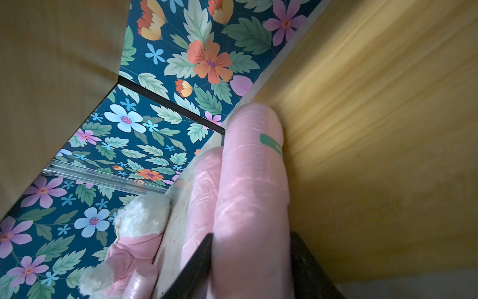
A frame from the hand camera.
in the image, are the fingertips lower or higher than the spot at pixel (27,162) lower
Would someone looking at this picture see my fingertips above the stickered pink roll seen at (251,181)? no
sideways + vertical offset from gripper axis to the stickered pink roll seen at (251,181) right: 2 millimetres, up: 29 millimetres
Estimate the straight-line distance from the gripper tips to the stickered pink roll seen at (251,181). approximately 32 millimetres
